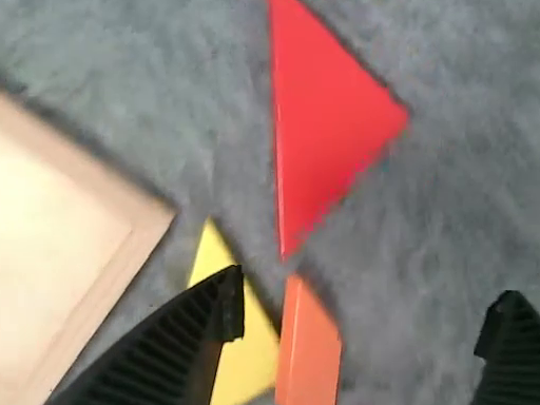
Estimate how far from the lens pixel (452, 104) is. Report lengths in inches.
Maybe 7.2 in.
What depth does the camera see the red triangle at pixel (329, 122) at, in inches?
I'd estimate 6.8 in.
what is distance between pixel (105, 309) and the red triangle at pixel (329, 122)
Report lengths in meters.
approx 0.105 m
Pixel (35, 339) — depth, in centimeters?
Roughly 17.9 cm.
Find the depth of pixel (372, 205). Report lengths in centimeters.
Somewhere near 18.6 cm.
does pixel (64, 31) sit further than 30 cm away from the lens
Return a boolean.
False
